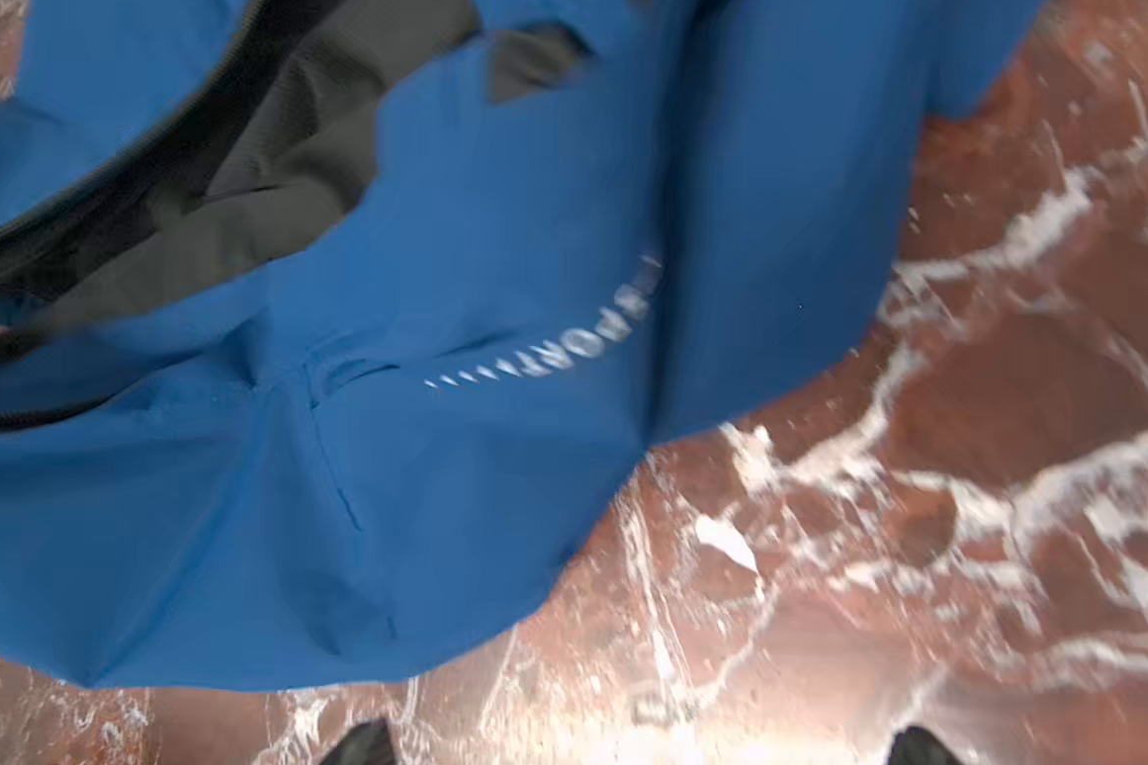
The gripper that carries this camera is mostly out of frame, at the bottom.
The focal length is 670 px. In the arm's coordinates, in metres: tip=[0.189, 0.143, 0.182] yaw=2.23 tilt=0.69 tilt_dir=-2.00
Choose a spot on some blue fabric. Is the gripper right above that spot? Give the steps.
Blue fabric: at (360, 450)
Going straight down, the gripper lands at: (785, 573)
Offset right in the picture ≈ -0.130 m
Offset up in the picture ≈ 0.043 m
Picture right, in the arm's axes = (cos(yaw), sin(yaw)) = (cos(2.23), sin(2.23)) = (-0.612, 0.790)
Picture up, in the arm's axes = (-sin(yaw), cos(yaw)) = (-0.790, -0.612)
Move = offset right * picture right + offset up * picture up = -0.130 * (-0.612, 0.790) + 0.043 * (-0.790, -0.612) = (0.046, -0.129) m
Target = tip + move = (0.189, 0.143) + (0.046, -0.129) = (0.235, 0.014) m
Distance to move = sqrt(0.046^2 + (-0.129)^2) = 0.137 m
Lined up (within 0.02 m)? 0.137 >= 0.02, so no
